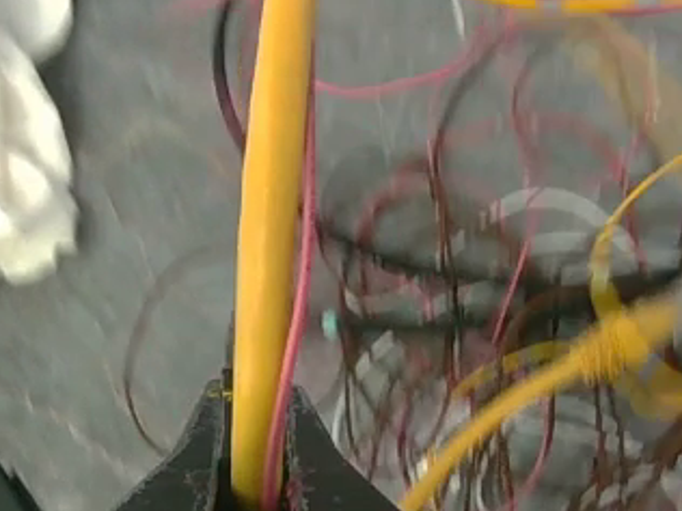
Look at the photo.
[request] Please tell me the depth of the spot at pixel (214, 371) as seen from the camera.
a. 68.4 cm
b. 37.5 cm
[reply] b
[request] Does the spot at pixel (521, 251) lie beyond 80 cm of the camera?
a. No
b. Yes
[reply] a
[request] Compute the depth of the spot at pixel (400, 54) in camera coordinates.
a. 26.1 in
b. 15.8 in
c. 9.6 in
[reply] b
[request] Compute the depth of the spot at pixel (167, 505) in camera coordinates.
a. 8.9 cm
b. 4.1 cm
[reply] a
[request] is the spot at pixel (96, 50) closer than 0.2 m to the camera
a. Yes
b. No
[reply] b
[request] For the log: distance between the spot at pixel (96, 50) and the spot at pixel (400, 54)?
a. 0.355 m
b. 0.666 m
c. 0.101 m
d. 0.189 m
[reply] d
